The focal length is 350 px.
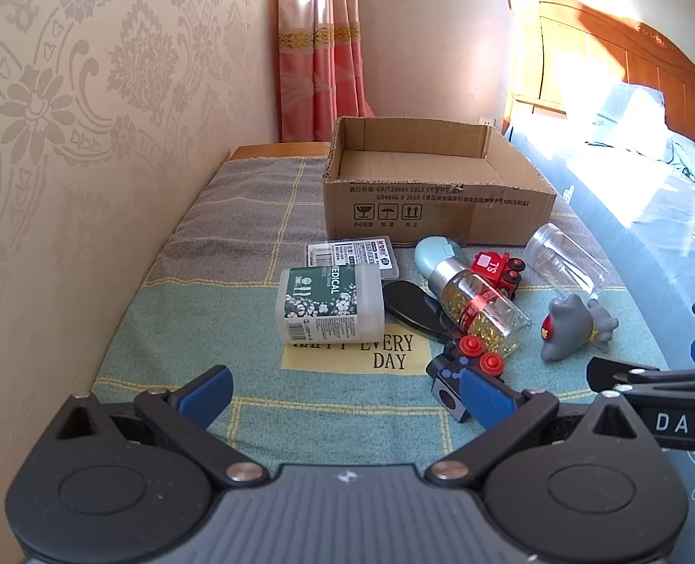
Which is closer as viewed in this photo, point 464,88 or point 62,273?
point 62,273

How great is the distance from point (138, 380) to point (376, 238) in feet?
0.872

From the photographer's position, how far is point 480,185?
0.322 m

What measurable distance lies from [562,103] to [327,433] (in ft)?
5.287

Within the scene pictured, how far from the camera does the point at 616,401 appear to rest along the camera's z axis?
0.236ft

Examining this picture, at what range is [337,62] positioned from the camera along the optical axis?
98.2 cm

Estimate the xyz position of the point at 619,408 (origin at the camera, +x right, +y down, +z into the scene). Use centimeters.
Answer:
(7.4, 3.4, 6.9)

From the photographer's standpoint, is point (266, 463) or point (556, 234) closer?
point (266, 463)

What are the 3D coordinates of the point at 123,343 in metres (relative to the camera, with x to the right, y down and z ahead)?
(-0.210, 0.057, 0.275)

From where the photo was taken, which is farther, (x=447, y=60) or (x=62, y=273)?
(x=447, y=60)

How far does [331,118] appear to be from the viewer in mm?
977

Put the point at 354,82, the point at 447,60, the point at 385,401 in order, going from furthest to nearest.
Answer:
the point at 447,60, the point at 354,82, the point at 385,401

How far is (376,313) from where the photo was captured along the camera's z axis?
25.8 cm

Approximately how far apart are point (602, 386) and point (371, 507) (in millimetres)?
144

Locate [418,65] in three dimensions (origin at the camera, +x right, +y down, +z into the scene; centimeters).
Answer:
(31.3, -95.7, 130.9)

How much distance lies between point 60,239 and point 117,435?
0.241m

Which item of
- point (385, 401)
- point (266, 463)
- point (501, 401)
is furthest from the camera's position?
point (385, 401)

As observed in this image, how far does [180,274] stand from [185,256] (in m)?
0.032

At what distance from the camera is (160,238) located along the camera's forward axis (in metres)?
0.379

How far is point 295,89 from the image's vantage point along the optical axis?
89.8cm

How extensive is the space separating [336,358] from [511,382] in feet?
0.473

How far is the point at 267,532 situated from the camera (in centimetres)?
4.3

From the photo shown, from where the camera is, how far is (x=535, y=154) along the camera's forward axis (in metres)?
1.101
